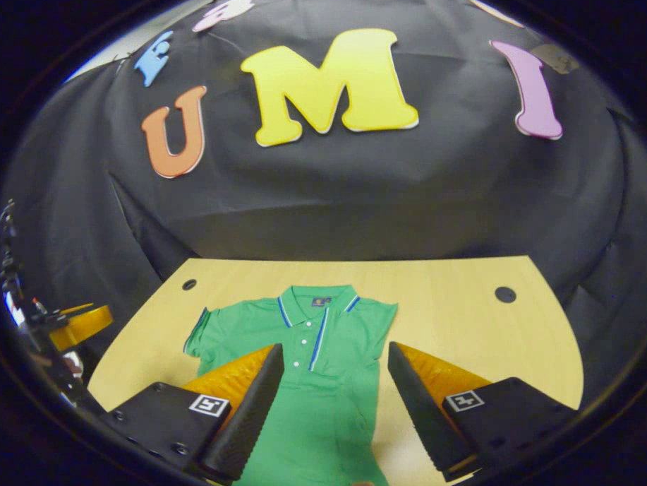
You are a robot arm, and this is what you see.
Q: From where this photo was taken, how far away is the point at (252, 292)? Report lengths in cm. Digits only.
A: 53.1
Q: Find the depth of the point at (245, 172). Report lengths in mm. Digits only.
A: 498
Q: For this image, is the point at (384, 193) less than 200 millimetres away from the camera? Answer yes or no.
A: no
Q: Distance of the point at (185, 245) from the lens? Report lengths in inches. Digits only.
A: 27.9
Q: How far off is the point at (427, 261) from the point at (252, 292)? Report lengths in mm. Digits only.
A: 442
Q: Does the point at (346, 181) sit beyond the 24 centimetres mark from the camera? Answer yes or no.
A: yes
